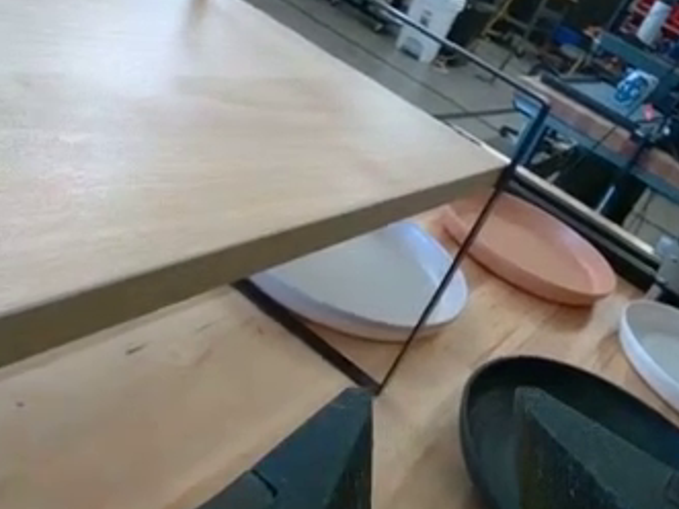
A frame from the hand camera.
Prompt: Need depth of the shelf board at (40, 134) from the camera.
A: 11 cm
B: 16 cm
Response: B

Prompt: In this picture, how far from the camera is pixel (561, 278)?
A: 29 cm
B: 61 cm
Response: B

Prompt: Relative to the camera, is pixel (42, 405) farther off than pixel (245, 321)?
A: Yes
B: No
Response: B

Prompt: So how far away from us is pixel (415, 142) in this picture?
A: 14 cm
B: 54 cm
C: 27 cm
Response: C

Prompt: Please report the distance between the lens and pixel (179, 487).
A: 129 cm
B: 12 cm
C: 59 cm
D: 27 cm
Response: D

